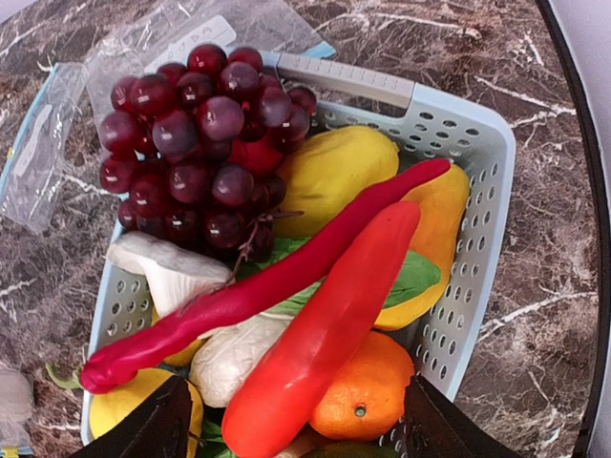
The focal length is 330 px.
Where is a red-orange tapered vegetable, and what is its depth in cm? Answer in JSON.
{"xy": [270, 409], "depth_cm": 14.7}
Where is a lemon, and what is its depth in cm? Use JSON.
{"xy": [113, 405], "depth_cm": 15.3}
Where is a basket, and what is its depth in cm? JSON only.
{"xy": [442, 124], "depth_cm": 17.4}
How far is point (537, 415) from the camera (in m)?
0.203
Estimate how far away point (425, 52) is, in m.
0.251
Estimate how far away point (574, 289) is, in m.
0.212
